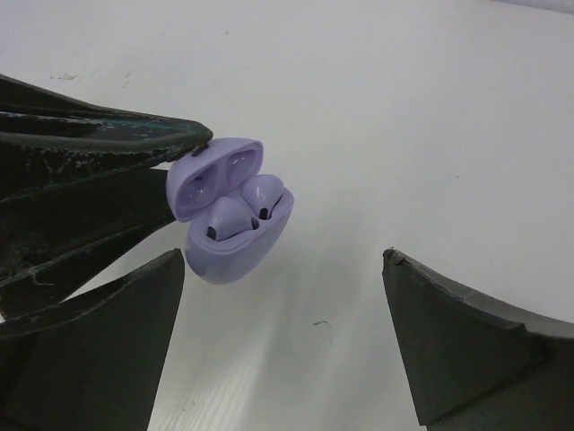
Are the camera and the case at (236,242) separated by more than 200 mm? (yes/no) No
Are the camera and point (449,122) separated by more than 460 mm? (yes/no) No
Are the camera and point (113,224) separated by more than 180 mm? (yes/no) No
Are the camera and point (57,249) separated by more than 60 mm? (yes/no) Yes
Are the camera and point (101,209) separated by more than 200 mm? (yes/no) No
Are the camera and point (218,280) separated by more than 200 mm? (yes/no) No
